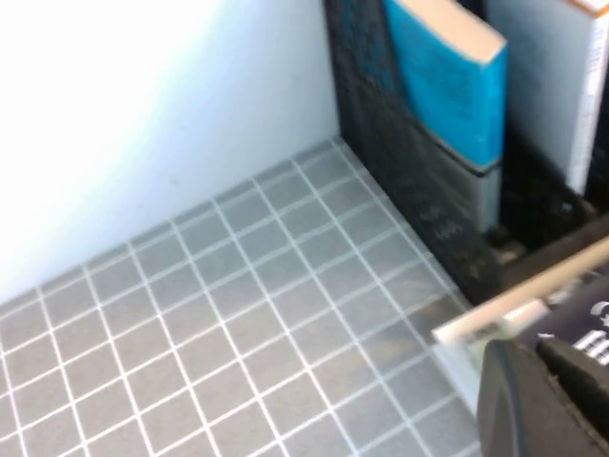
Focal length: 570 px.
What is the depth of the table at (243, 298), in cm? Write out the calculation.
Real span ~ 45.4 cm
Edges: (19, 298), (460, 298)
Span in the image = 460 - 19 = 441 px
Distance from the camera = focal length * real span / span in the image = 570 * 45.4 / 441 = 58.7 cm
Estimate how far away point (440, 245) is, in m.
0.55
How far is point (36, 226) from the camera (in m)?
0.58
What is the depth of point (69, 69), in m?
0.48
